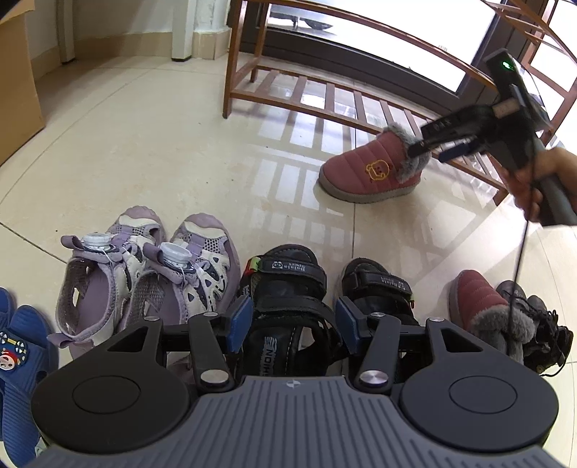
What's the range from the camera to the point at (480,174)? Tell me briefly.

Along the camera's viewing axis, the point at (480,174) is 50.5 cm out.

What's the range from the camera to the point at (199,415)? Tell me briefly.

Along the camera's viewing axis, the point at (199,415) is 4.6 cm out.

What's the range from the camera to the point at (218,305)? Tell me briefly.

Along the camera's viewing axis, the point at (218,305) is 24.8 cm out.

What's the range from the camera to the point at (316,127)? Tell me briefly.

Along the camera's viewing axis, the point at (316,127) is 52.9 cm out.

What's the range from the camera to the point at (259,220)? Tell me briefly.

Along the camera's viewing axis, the point at (259,220) is 35.4 cm out.

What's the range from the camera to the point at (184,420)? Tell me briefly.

Along the camera's viewing axis, the point at (184,420) is 4.4 cm out.

